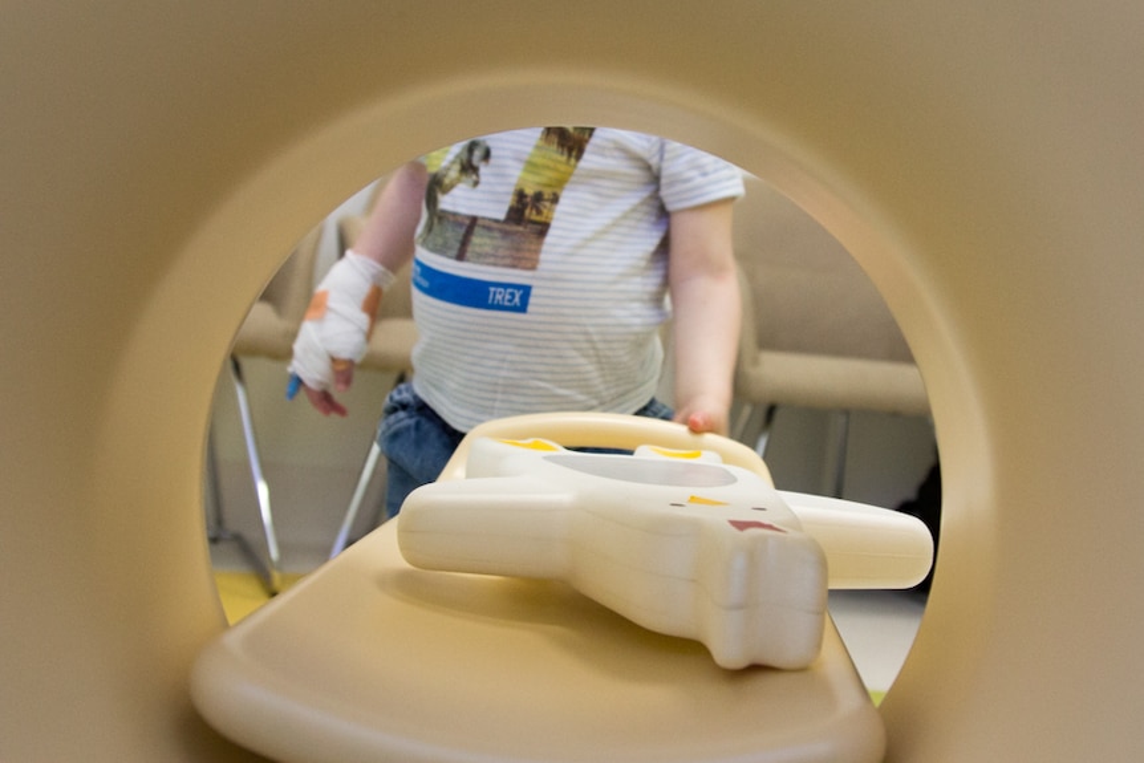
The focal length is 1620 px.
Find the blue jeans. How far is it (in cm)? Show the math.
Position in the image: (428, 443)
Endpoints: (382, 451), (666, 406)
Apparent size = √((666 − 382)² + (451 − 406)²) = 288 px
True size ≈ 28.0 cm
Depth = focal length × true size / apparent size = 1620 × 28.0 / 288 = 157.5 cm
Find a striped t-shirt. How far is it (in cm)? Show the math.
Position in the image: (548, 268)
Endpoints: (439, 414), (649, 136)
Apparent size = √((649 − 439)² + (414 − 136)²) = 348 px
True size ≈ 32.4 cm
Depth = focal length × true size / apparent size = 1620 × 32.4 / 348 = 150.8 cm
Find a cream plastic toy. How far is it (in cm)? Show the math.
Position in the image: (653, 542)
Endpoints: (410, 498), (916, 581)
Apparent size = √((916 − 410)² + (581 − 498)²) = 513 px
True size ≈ 30.4 cm
Depth = focal length × true size / apparent size = 1620 × 30.4 / 513 = 96.0 cm
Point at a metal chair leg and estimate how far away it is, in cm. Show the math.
Position in the image: (259, 483)
Endpoints: (232, 356), (278, 589)
Apparent size = √((278 − 232)² + (589 − 356)²) = 237 px
True size ≈ 33.3 cm
Depth = focal length × true size / apparent size = 1620 × 33.3 / 237 = 227.6 cm
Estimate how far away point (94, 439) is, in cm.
88.4
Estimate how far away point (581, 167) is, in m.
1.501
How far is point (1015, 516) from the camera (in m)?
0.877
